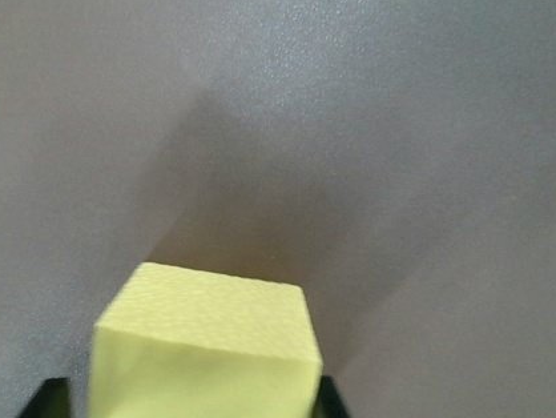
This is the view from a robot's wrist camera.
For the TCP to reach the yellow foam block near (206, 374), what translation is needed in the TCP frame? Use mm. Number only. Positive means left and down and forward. (-6, -19, -27)
